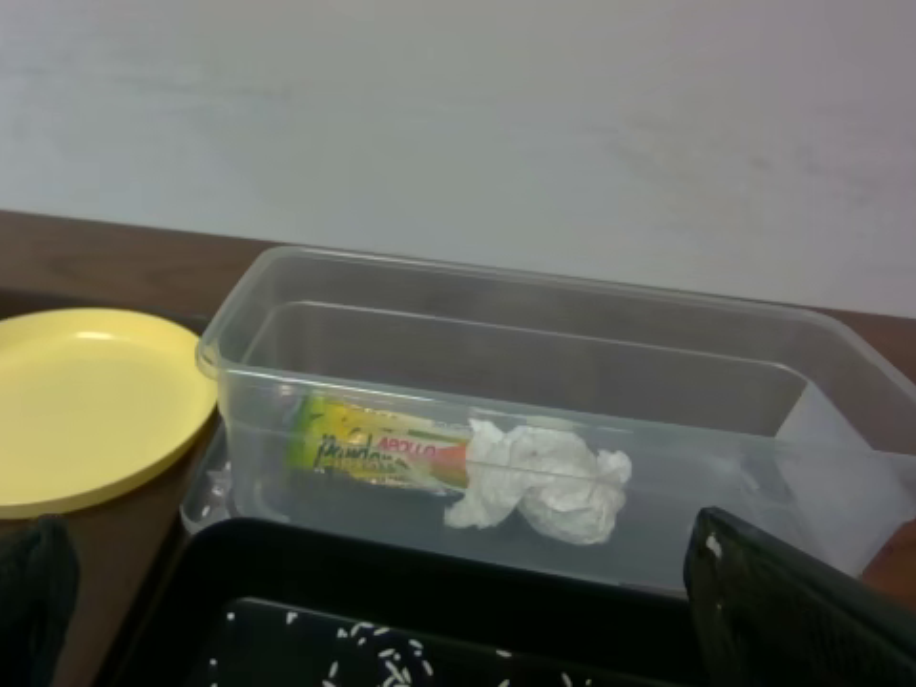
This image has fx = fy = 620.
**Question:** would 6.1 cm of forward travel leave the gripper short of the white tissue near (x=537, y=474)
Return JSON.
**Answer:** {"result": true}

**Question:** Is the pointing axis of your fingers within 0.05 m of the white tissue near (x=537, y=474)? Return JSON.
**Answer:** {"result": false}

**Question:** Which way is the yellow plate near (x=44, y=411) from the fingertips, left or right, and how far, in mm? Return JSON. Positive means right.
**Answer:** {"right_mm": -193}

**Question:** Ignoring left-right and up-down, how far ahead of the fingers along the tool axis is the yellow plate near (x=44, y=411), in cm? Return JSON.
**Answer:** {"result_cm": 24.0}

